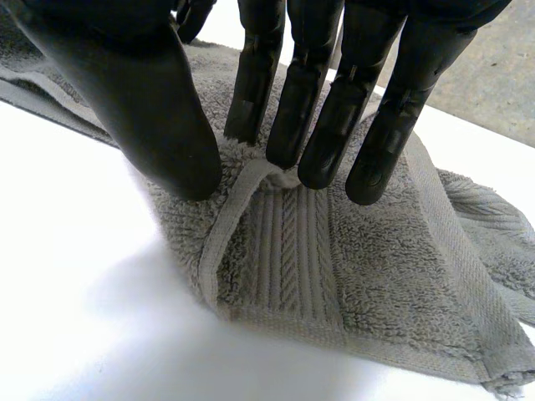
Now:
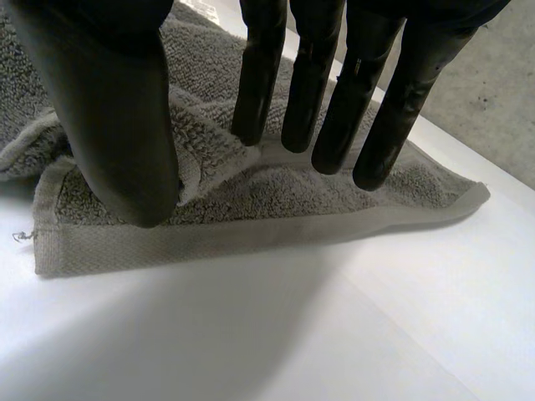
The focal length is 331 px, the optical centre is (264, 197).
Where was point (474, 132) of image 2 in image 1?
out of view
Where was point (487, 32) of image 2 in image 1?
out of view
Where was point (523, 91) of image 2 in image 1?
out of view
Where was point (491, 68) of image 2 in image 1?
out of view
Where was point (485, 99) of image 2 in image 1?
out of view
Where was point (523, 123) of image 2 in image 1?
out of view
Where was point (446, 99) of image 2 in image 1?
out of view
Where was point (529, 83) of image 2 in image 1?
out of view
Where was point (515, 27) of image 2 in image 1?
out of view
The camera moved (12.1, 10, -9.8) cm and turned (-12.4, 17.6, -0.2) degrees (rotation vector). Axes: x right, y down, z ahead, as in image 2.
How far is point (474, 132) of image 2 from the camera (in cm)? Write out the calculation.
Match in image 1: out of view, so can't triangulate
Depth ≈ 58.8 cm
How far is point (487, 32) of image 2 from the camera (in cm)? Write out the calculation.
Match in image 1: out of view, so can't triangulate
Depth ≈ 53.9 cm
